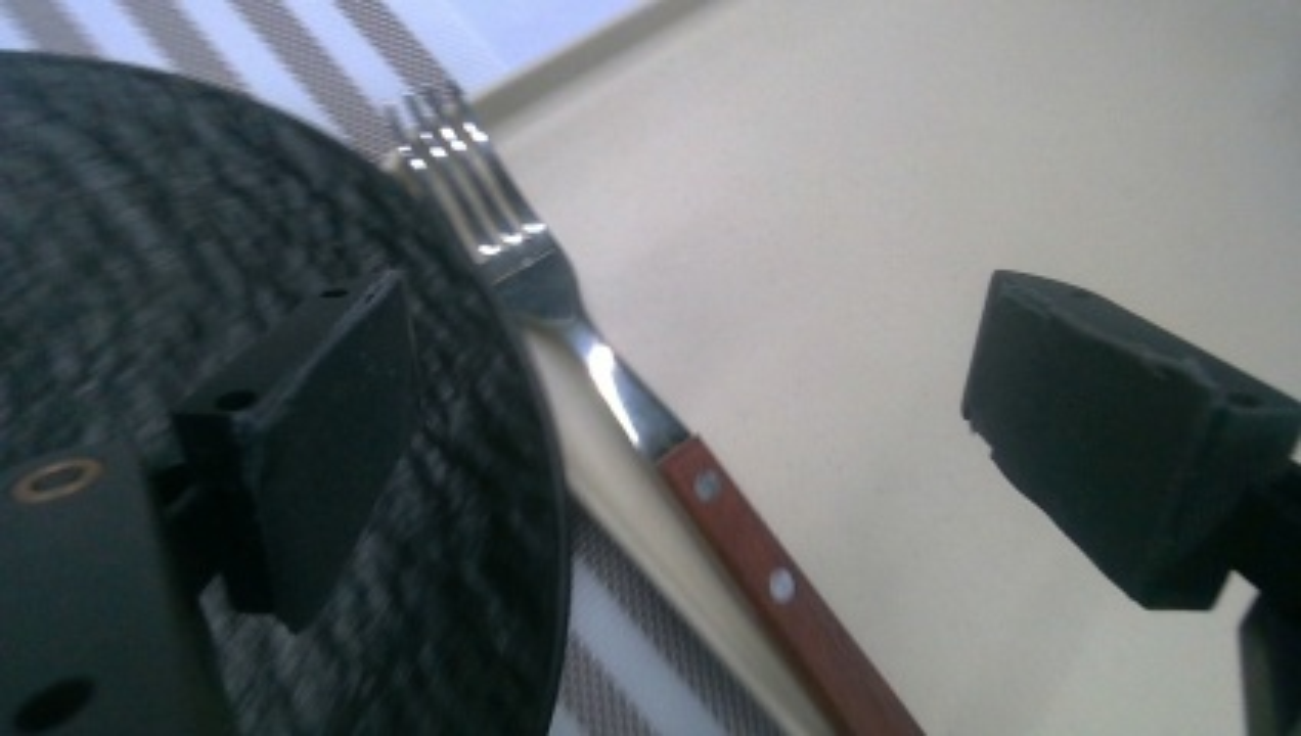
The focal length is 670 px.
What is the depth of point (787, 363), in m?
0.178
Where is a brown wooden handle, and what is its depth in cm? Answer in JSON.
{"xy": [848, 685], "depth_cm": 14.8}
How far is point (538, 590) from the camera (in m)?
0.128
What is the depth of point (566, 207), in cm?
18.0
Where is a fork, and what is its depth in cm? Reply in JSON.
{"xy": [452, 164], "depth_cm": 17.5}
